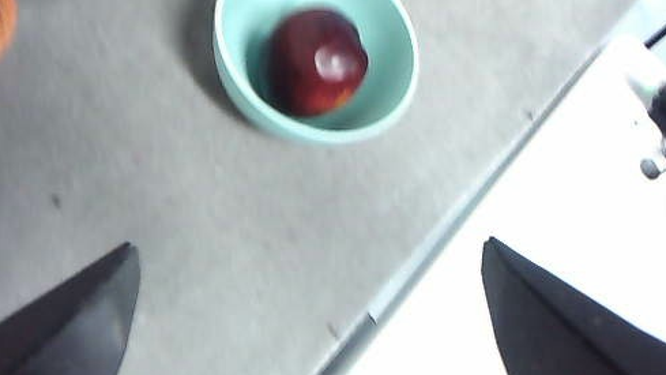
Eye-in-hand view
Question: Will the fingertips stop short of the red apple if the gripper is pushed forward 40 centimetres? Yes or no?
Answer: no

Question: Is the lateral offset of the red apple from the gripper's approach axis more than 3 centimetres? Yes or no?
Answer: no

